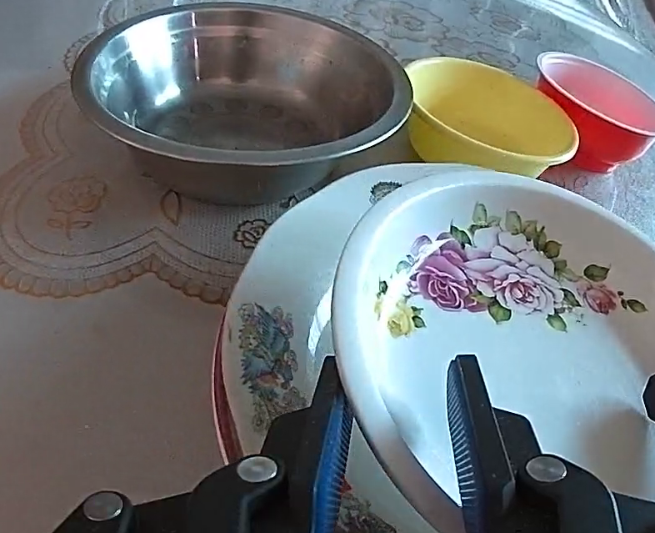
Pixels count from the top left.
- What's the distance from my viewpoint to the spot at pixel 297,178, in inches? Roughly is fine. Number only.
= 9
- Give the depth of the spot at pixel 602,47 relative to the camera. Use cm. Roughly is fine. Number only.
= 57
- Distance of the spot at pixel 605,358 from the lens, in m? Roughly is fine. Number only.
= 0.16
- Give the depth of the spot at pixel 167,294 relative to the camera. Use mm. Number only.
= 207
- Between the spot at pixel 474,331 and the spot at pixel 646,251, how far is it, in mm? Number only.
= 81
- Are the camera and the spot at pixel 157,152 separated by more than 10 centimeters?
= Yes.
